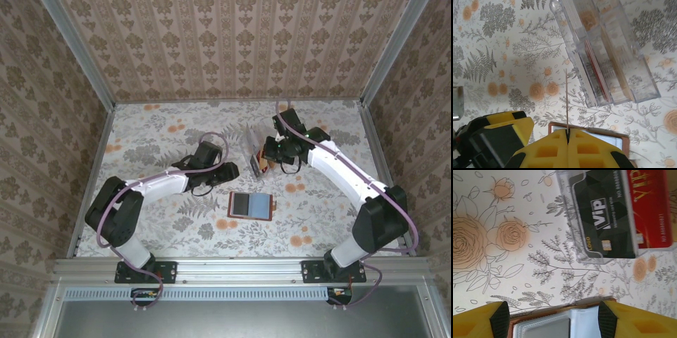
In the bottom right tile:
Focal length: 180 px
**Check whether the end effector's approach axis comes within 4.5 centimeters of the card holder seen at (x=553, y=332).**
No

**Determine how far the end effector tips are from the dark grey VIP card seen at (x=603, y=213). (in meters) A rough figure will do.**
I estimate 0.11 meters.

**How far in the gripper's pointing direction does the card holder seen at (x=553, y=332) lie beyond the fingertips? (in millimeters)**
About 46 millimeters, forward only.

